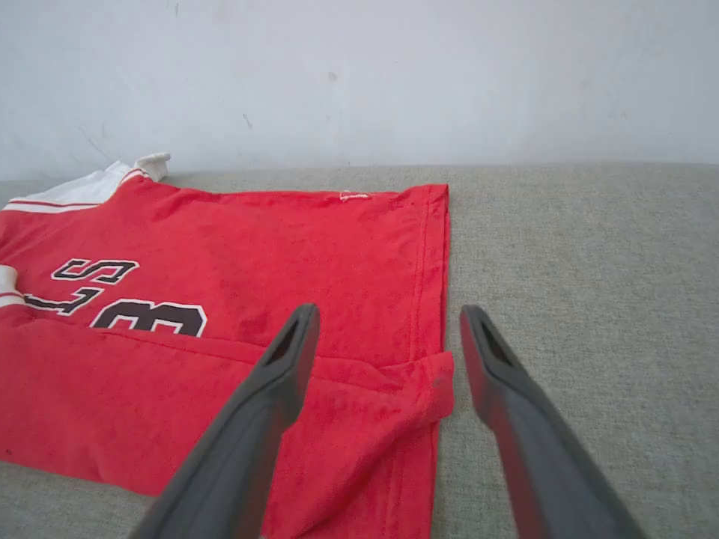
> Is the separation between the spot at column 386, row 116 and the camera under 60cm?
yes
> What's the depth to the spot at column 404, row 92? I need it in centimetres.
41.1
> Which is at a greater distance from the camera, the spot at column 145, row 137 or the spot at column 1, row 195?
spot at column 145, row 137
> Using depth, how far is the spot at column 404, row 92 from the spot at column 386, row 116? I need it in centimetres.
3.8
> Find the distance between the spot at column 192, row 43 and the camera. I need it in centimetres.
42.0
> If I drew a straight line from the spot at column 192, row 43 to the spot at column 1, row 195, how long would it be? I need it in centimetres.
28.7
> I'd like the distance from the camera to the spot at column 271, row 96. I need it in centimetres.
45.1
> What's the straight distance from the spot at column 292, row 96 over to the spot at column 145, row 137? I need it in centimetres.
24.4
